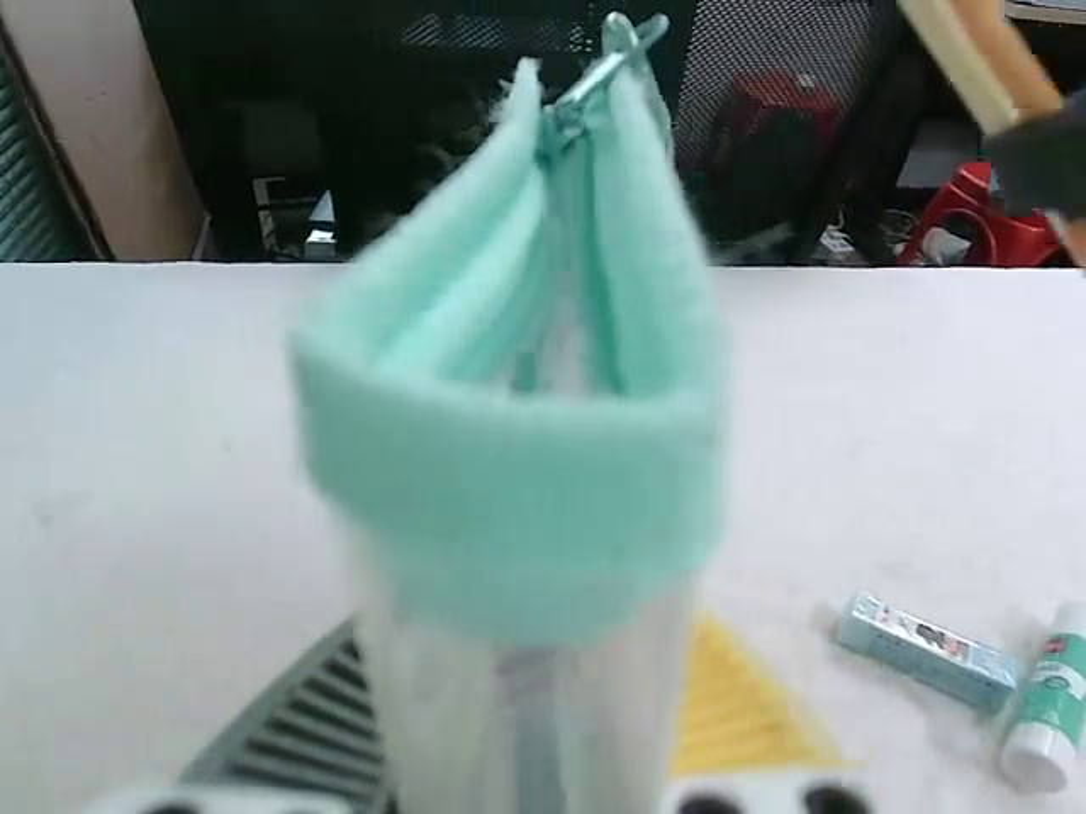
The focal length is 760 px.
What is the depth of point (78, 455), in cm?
32.2
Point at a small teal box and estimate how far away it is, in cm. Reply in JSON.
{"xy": [925, 645], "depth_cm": 26.9}
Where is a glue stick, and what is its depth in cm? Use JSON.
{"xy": [1044, 699], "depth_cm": 25.5}
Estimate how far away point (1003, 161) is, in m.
0.126
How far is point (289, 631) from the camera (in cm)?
26.8
